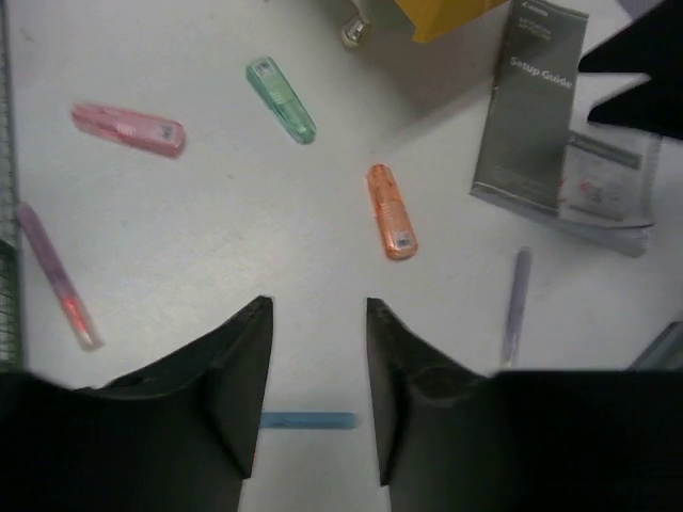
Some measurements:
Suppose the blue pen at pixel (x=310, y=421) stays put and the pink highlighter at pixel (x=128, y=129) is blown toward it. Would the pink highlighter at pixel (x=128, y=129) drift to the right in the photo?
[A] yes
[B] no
[A]
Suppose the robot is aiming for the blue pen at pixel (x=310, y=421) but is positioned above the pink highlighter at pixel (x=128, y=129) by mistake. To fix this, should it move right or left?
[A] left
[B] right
[B]
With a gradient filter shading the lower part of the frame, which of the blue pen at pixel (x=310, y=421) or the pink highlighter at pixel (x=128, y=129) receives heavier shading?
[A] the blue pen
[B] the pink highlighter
[A]
